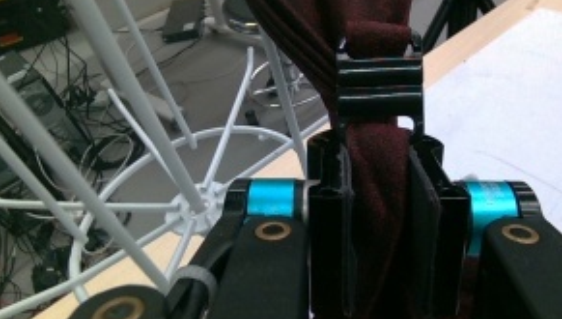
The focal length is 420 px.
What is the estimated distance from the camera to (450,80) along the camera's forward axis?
51.9cm

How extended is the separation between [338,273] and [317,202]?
0.015 metres

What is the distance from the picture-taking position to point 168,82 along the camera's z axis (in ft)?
6.423

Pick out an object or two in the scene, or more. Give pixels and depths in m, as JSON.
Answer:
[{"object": "black clip", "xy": [381, 86], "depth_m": 0.103}]

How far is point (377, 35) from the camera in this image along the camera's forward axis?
10.2cm

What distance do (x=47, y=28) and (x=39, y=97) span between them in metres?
1.230

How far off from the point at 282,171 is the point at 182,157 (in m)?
1.173

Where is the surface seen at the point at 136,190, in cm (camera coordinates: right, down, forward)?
(-49.9, 10.7, 153.8)

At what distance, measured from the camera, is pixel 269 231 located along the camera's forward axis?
72 mm

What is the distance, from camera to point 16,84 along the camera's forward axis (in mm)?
1419

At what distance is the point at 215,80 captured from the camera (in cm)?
189.7

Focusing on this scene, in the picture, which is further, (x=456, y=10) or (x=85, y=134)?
(x=85, y=134)

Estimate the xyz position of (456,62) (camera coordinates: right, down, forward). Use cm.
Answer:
(24.7, -13.6, 56.0)

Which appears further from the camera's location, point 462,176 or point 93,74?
point 93,74

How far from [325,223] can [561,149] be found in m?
0.431

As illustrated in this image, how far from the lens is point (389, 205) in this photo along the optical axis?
91 millimetres

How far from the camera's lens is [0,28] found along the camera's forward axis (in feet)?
7.653

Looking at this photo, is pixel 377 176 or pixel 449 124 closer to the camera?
pixel 377 176
